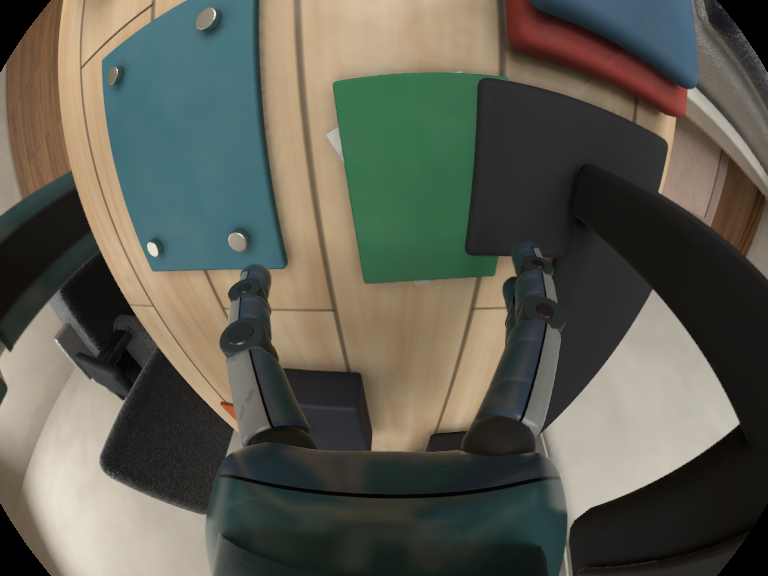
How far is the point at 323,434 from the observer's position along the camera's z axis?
29.4 cm

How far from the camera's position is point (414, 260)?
183 millimetres

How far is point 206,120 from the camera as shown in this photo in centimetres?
12.0

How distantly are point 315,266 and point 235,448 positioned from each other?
4.794 feet

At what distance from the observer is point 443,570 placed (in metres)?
0.019

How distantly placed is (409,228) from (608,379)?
78.1 cm

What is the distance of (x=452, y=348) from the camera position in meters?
0.256

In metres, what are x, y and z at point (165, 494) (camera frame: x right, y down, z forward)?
(-0.631, 0.596, 0.407)

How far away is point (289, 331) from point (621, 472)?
0.750 meters

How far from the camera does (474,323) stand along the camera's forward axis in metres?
0.234

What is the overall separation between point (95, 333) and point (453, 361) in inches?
45.86

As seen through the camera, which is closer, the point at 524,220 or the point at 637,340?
the point at 524,220

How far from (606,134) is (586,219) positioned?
0.066 m

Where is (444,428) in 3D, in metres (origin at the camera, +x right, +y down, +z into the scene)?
(0.099, 0.231, 0.387)

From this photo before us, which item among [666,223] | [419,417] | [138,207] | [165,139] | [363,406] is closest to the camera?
[666,223]

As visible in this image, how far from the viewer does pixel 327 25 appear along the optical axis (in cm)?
9.7

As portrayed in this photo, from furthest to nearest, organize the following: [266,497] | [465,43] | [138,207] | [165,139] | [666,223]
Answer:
[138,207], [165,139], [465,43], [666,223], [266,497]

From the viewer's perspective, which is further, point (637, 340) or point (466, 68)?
point (637, 340)

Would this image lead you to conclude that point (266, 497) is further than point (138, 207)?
No

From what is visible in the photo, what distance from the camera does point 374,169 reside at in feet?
0.475

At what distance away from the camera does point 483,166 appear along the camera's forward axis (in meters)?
0.137

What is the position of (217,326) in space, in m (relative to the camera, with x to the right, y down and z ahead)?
(-0.184, 0.042, 0.251)

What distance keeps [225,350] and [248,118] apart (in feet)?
0.447
